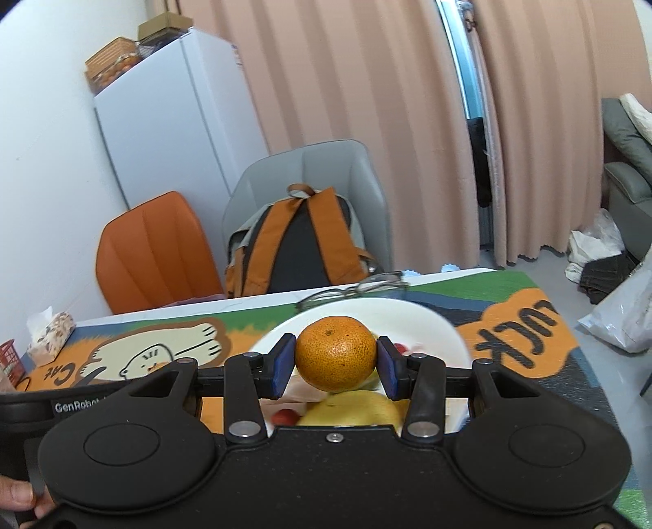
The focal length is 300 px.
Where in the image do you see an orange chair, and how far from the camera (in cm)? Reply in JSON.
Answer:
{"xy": [155, 252], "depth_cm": 97.7}

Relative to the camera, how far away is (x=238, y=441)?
0.05m

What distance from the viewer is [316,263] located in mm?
623

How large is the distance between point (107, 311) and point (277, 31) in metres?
1.39

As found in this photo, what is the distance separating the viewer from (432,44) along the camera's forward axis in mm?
1018

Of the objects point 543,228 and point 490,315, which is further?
point 543,228

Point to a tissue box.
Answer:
(51, 332)

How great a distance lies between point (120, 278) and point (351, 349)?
44.00 inches

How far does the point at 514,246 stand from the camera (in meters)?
1.44

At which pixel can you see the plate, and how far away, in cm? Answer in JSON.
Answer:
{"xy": [440, 326], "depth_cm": 25.0}

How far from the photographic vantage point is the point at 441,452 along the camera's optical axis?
1.97 inches

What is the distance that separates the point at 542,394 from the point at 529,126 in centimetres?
153.5

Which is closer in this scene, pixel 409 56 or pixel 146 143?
pixel 146 143

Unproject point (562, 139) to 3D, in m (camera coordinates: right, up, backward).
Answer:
(1.153, 0.654, -1.112)

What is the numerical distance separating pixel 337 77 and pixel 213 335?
1.22 m

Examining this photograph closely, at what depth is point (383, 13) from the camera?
0.97 m

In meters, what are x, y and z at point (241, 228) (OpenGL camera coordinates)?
(-0.246, 0.106, -0.769)

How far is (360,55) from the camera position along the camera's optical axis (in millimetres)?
1094

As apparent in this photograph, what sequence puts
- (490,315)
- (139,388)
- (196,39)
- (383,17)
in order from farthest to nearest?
(383,17), (196,39), (490,315), (139,388)

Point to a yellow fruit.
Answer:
(353, 409)

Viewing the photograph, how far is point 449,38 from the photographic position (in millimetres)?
1059
